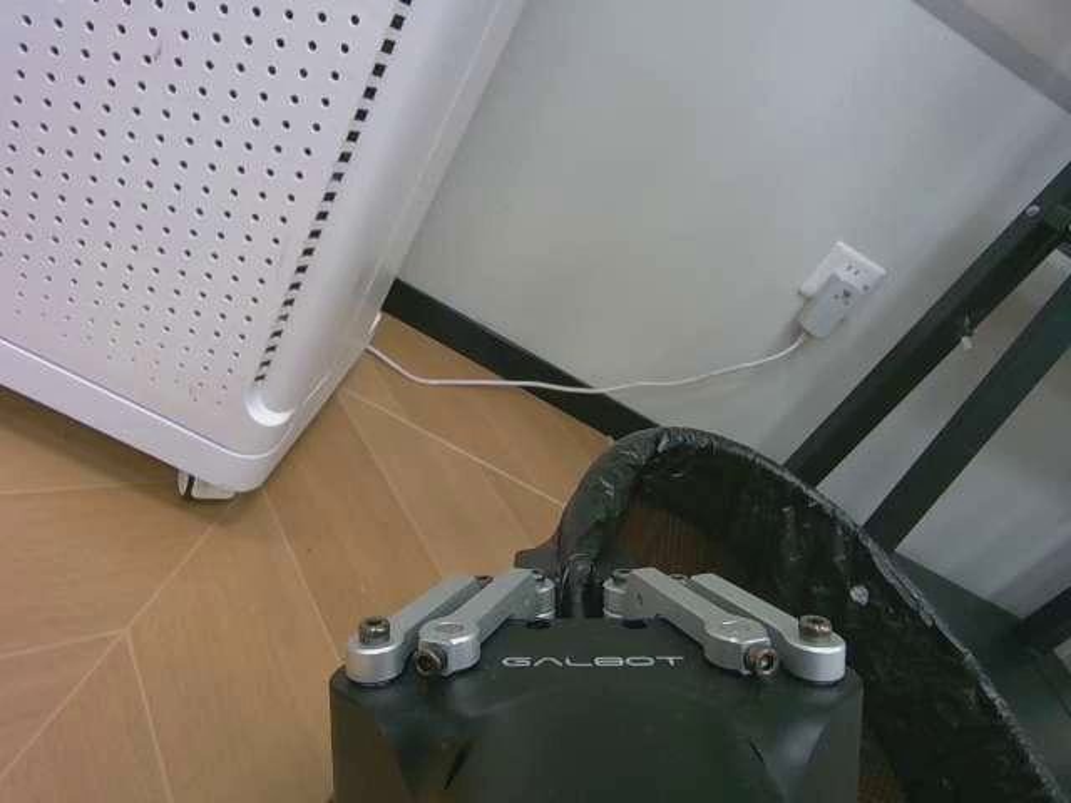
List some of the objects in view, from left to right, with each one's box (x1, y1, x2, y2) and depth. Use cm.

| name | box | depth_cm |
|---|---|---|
| white air purifier | [0, 0, 522, 495] | 42.9 |
| black trash bag | [517, 428, 1066, 803] | 28.1 |
| black metal frame | [787, 166, 1071, 651] | 73.3 |
| white power plug | [798, 243, 885, 338] | 91.6 |
| white wall outlet | [800, 241, 887, 298] | 91.1 |

